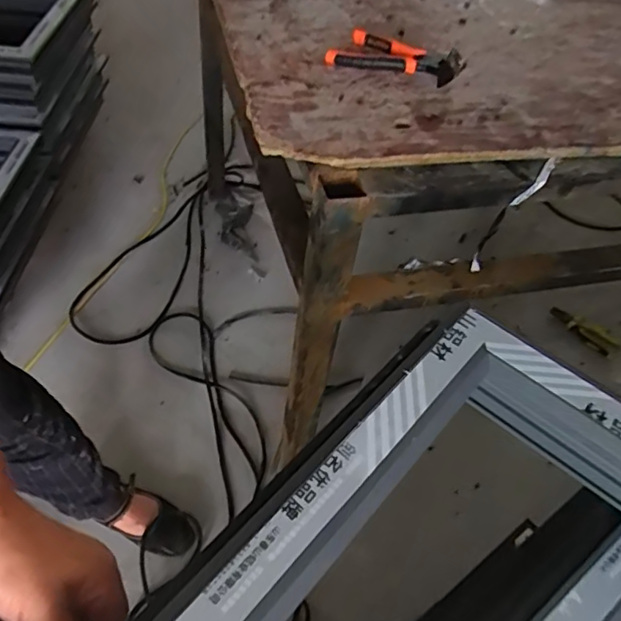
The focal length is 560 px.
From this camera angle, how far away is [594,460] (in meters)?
0.404

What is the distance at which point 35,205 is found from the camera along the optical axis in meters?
1.347

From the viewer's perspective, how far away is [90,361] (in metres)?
1.289

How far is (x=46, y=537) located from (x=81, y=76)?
149.7cm

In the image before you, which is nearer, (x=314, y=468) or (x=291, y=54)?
(x=314, y=468)

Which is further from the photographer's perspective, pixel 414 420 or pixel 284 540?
pixel 414 420

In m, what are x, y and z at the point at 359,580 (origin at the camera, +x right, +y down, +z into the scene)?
(0.093, 0.511, 1.040)

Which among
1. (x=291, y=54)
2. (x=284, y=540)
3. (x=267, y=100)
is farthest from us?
(x=291, y=54)

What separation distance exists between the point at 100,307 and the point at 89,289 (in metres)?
0.065

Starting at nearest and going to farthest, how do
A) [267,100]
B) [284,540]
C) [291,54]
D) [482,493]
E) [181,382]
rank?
[284,540] → [267,100] → [291,54] → [482,493] → [181,382]

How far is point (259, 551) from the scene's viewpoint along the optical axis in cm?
28.9

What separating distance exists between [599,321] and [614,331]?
4.3cm

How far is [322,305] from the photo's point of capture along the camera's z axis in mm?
711

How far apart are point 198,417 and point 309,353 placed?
1.703 ft

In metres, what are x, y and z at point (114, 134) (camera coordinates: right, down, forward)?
(-0.631, -0.565, 1.786)

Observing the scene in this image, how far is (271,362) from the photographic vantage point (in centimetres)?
130.4

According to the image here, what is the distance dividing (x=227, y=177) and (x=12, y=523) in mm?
1518

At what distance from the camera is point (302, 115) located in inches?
25.25

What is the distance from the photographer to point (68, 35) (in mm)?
1446

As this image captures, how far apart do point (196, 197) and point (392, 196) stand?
1118 mm

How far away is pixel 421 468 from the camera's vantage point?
1205 millimetres

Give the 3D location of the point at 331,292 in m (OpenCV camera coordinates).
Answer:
(0.026, -0.022, 0.699)

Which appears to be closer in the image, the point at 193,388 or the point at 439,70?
the point at 439,70
